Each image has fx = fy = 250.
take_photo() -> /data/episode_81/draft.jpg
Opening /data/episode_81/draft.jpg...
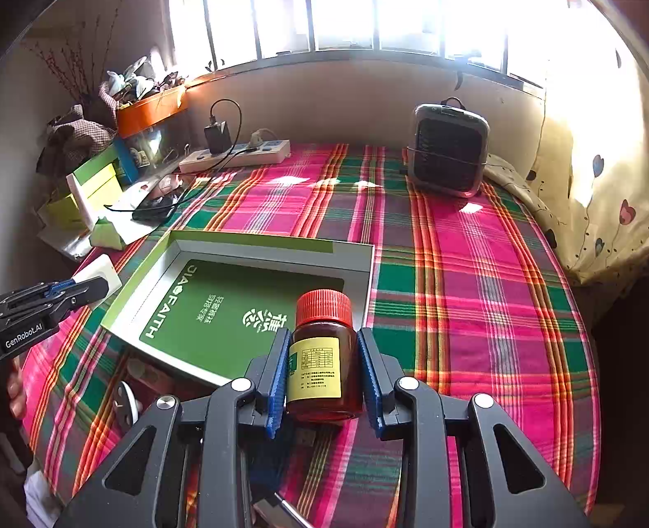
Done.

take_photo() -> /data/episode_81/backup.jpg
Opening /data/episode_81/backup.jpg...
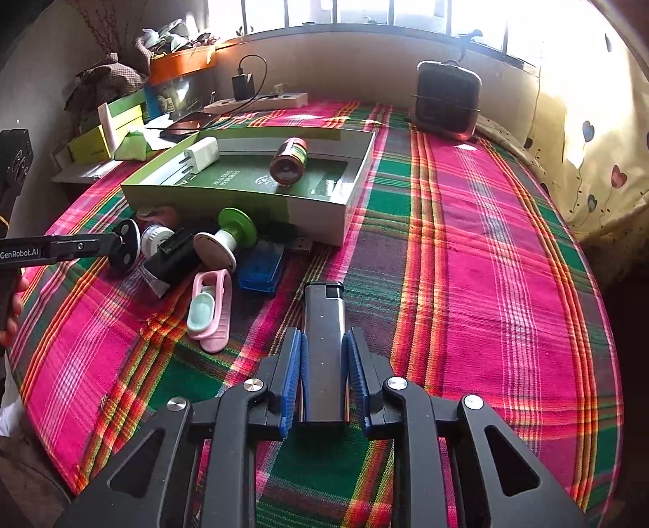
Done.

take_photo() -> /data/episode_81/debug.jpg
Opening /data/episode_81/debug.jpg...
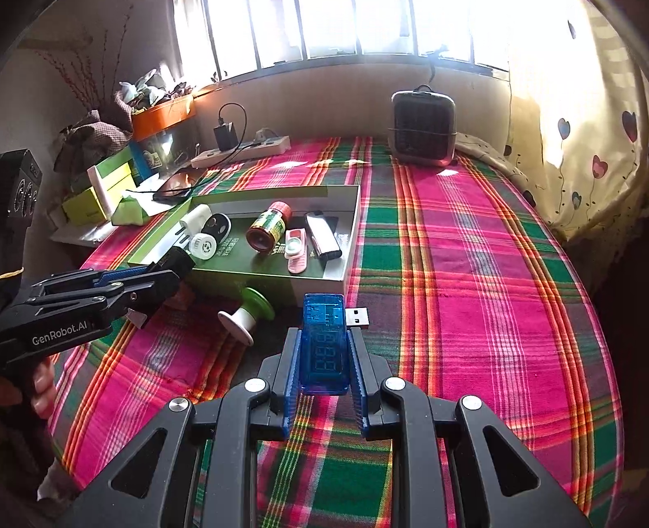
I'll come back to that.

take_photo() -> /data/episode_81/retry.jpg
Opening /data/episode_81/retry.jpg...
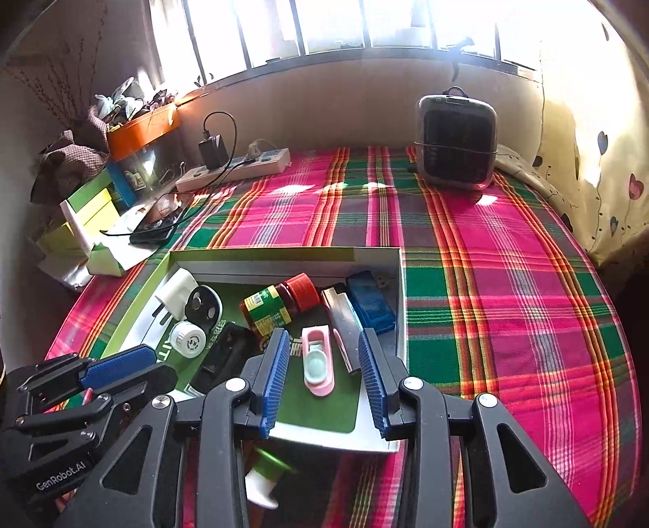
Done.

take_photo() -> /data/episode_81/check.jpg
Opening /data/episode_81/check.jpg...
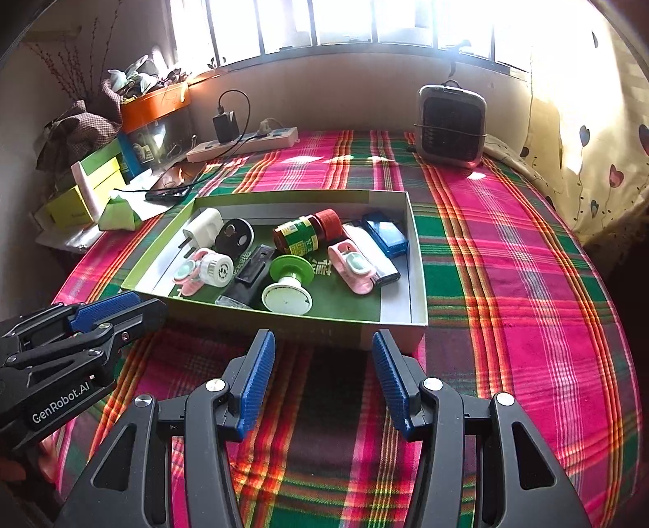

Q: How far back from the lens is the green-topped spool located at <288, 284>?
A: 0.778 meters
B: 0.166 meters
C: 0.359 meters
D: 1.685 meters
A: B
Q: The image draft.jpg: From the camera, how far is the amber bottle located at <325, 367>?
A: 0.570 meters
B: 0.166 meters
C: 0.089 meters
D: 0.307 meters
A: C
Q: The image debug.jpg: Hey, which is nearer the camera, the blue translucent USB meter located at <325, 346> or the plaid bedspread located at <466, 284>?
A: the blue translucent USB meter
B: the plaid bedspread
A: A
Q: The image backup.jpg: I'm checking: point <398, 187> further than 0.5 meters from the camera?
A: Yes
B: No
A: B
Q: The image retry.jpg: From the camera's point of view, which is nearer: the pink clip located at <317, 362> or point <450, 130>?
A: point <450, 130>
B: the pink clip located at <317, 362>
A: B
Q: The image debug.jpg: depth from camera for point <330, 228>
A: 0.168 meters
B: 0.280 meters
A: B
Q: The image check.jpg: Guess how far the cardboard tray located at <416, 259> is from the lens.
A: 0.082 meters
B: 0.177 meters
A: B
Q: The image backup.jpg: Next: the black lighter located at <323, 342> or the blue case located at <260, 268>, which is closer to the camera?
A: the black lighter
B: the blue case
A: A
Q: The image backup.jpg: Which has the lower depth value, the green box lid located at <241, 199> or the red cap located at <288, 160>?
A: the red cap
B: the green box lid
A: B
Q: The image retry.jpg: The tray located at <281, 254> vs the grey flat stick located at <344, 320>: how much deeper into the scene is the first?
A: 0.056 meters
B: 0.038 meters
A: B
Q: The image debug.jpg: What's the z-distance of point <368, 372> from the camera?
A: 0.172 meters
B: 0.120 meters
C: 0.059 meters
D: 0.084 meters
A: D
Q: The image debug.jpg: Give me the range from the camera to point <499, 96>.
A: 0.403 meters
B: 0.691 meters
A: A
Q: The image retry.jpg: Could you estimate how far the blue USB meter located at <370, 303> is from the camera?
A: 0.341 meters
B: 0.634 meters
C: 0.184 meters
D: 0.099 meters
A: C
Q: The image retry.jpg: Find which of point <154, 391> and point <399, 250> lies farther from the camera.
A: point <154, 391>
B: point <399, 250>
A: B
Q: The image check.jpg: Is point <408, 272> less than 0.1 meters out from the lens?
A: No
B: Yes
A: A
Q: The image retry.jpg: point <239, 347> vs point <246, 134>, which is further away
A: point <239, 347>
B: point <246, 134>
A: B
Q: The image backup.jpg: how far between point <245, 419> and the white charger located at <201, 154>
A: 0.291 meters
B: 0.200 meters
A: A
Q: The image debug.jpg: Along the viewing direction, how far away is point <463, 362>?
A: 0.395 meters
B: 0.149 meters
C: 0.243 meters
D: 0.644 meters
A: B
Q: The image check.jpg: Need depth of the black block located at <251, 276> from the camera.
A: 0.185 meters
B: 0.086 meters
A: A
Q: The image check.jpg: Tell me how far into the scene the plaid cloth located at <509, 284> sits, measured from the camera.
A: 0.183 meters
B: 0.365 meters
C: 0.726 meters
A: A
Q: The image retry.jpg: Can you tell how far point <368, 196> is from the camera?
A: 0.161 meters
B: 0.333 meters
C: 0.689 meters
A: B
